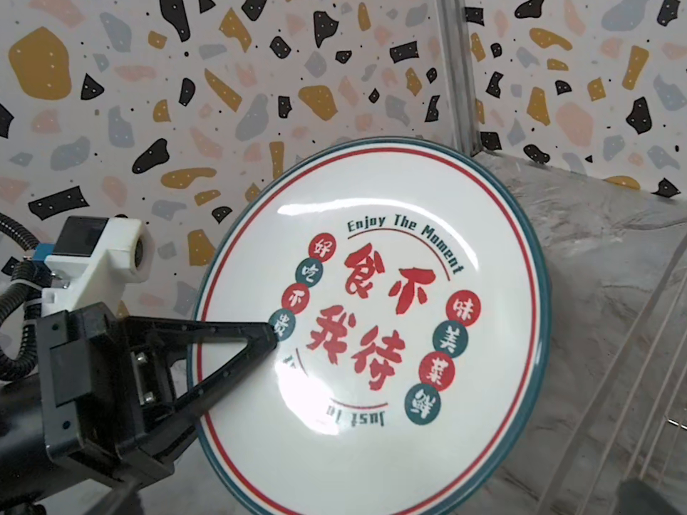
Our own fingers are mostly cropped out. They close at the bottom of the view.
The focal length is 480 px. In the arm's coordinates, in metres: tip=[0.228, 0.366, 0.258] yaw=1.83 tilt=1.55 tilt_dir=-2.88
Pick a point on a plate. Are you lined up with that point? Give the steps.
Plate: at (383, 256)
Spot straight below the gripper: below the picture
Gap right in the picture ≈ -0.006 m
Gap up in the picture ≈ 0.176 m
Picture right, in the arm's axes = (cos(yaw), sin(yaw)) = (cos(1.83), sin(1.83)) = (-0.256, 0.967)
Picture up, in the arm's axes = (-sin(yaw), cos(yaw)) = (-0.967, -0.256)
Move = gap right · picture right + gap up · picture up = -0.006 · (-0.256, 0.967) + 0.176 · (-0.967, -0.256) = (-0.169, -0.051) m
Target = tip + move = (0.228, 0.366) + (-0.169, -0.051) = (0.059, 0.315) m
Length of the move = √((-0.169)² + (-0.051)²) = 0.177 m
Lined up (within 0.02 m)? 0.177 ≥ 0.02, so no
